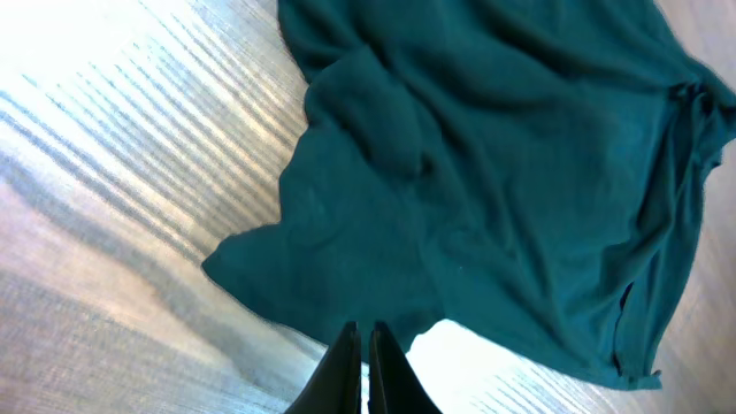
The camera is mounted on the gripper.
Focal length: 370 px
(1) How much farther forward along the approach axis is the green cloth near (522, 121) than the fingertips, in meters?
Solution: 0.238 m
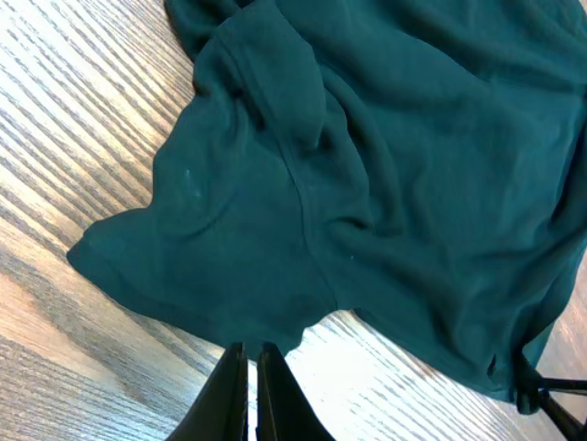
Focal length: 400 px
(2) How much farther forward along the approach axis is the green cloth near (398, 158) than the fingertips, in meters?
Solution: 0.202 m
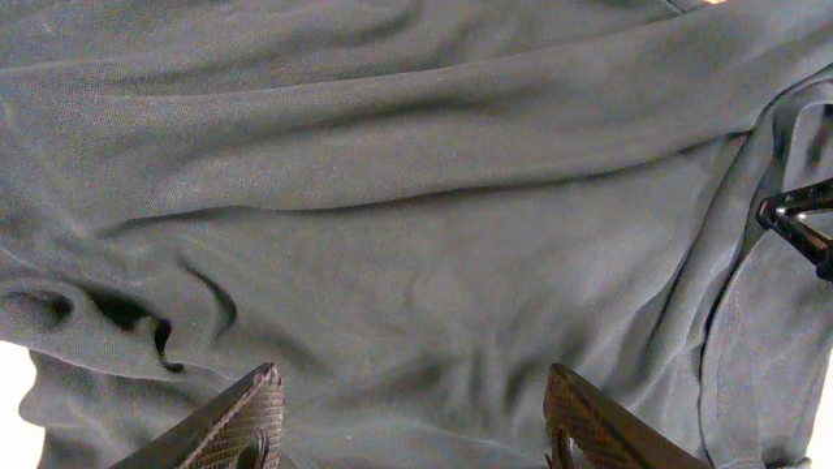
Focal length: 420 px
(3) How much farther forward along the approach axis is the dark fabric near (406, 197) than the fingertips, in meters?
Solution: 0.161 m
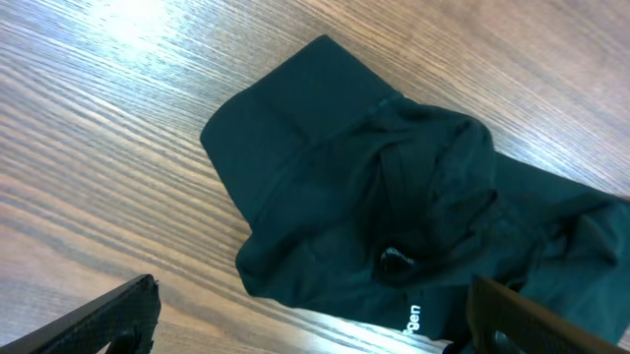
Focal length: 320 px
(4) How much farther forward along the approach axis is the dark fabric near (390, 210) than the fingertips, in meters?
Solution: 0.124 m
